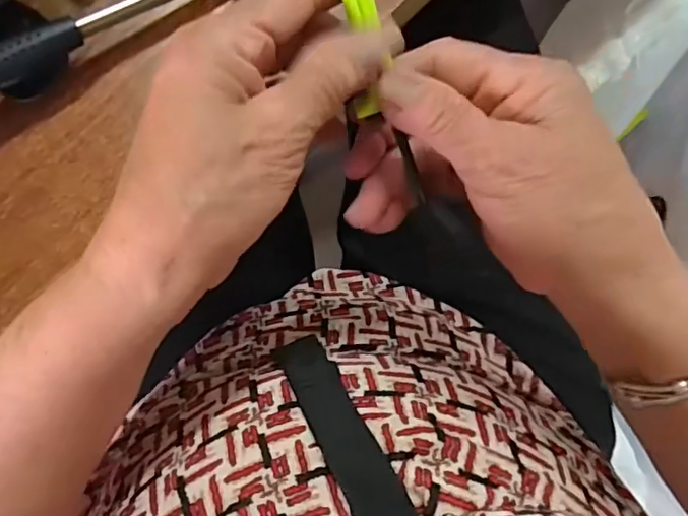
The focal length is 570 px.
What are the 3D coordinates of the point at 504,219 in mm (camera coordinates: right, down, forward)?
(61, -15, 231)

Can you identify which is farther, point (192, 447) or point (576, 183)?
point (192, 447)

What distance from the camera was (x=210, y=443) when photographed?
10.62 inches

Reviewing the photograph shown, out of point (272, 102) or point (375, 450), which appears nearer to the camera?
point (272, 102)

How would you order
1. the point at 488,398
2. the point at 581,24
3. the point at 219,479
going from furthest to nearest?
the point at 581,24 → the point at 488,398 → the point at 219,479

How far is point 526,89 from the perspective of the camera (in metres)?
0.22

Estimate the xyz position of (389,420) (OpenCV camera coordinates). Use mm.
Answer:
(19, 74, 268)

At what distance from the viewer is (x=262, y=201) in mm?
197

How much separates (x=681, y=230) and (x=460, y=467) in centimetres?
92.4

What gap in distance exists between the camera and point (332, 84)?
0.20 meters

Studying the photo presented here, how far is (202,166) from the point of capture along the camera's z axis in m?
0.18

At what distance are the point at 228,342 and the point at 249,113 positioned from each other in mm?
202

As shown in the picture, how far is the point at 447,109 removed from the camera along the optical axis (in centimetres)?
22.2

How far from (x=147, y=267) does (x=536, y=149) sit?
0.469 feet

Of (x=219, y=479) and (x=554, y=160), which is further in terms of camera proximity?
(x=219, y=479)

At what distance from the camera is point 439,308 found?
15.88 inches

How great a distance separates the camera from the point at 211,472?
0.26 m

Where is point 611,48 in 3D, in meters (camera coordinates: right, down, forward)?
(0.260, -0.208, 0.594)

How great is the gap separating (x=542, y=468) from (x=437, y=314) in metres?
0.13

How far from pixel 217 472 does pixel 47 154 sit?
176 mm

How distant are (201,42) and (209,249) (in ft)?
0.23

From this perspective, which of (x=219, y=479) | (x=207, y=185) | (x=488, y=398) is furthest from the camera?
(x=488, y=398)

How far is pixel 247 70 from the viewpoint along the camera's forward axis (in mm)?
195
